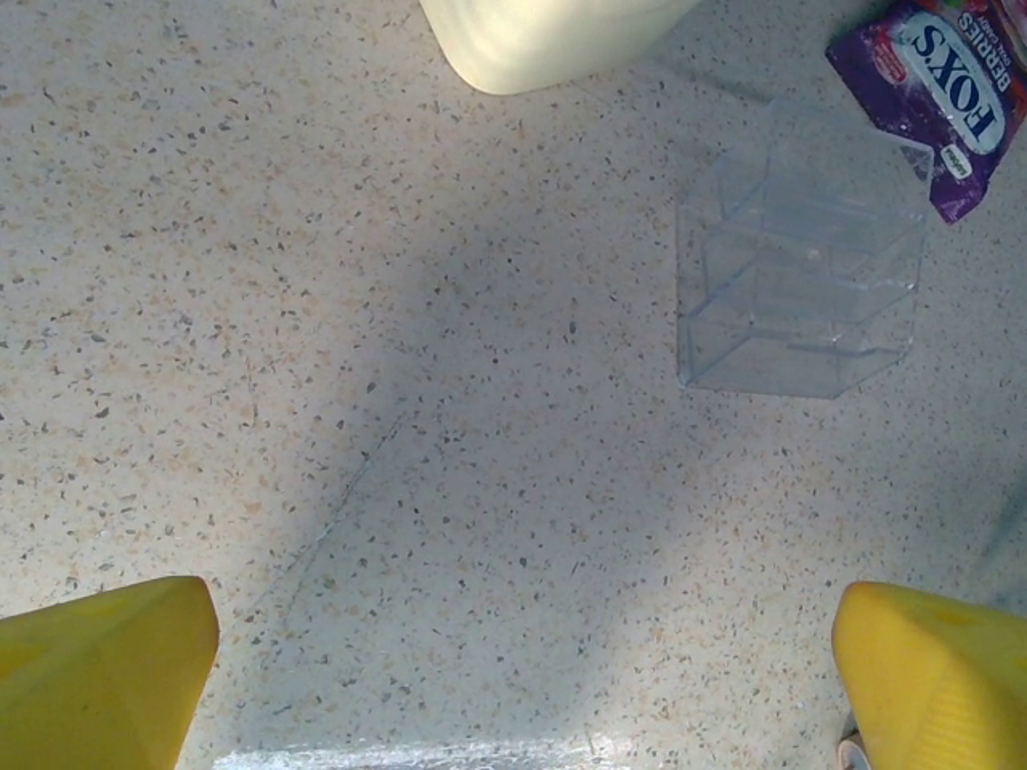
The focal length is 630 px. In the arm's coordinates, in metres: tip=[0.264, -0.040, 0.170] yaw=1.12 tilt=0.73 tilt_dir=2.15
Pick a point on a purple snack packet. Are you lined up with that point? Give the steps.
Purple snack packet: at (936, 71)
Going straight down, the gripper lands at: (350, 527)
Offset right in the picture ≈ 0.323 m
Offset up in the picture ≈ 0.255 m
Picture right, in the arm's axes = (cos(yaw), sin(yaw)) = (cos(1.12), sin(1.12)) = (0.436, 0.900)
Picture up, in the arm's axes = (-sin(yaw), cos(yaw)) = (-0.900, 0.436)
Move = offset right · picture right + offset up · picture up = 0.323 · (0.436, 0.900) + 0.255 · (-0.900, 0.436) = (-0.089, 0.402) m
Target = tip + move = (0.264, -0.040) + (-0.089, 0.402) = (0.175, 0.362) m
Distance to move = √((-0.089)² + 0.402²) = 0.412 m
Lined up (within 0.02 m)? 0.412 ≥ 0.02, so no
